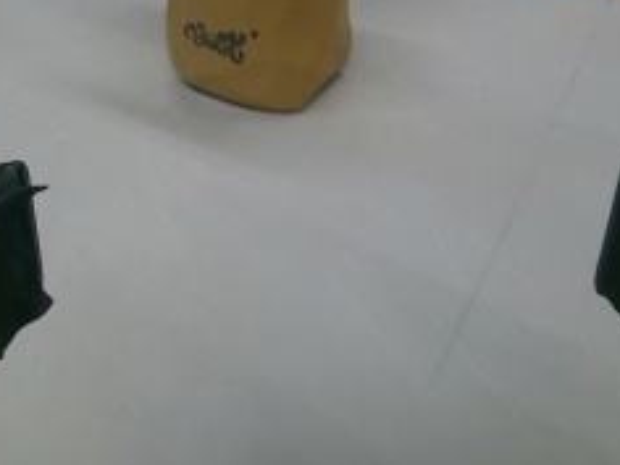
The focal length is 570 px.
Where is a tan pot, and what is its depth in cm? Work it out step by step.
Position in the image: (256, 9)
Endpoints: (169, 0), (348, 0)
Span in the image = 348 − 169 = 179 px
Real span ≈ 7.5 cm
Depth = focal length × real span / span in the image = 570 × 7.5 / 179 = 23.9 cm
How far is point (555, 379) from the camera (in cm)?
14.9
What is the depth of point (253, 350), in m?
0.161
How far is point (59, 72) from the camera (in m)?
0.293
